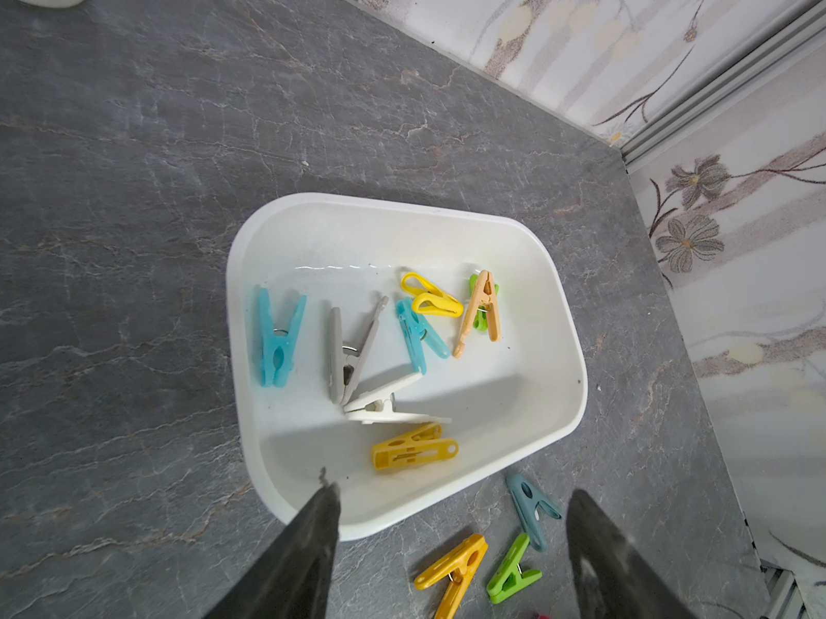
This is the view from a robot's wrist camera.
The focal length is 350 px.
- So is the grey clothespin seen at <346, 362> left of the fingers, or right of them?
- Left
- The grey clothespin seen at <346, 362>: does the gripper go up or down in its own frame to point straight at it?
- Down
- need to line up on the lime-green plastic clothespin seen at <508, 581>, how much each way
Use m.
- Right: 0.043 m and down: 0.196 m
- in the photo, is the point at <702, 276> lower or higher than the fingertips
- Higher
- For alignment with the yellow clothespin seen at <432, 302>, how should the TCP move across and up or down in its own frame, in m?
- Left: 0.012 m and down: 0.027 m
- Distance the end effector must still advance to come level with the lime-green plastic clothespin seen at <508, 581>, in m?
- 0.079 m
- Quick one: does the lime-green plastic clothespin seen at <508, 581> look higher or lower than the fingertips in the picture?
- Lower
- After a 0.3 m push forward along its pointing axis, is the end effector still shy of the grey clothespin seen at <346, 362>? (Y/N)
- N
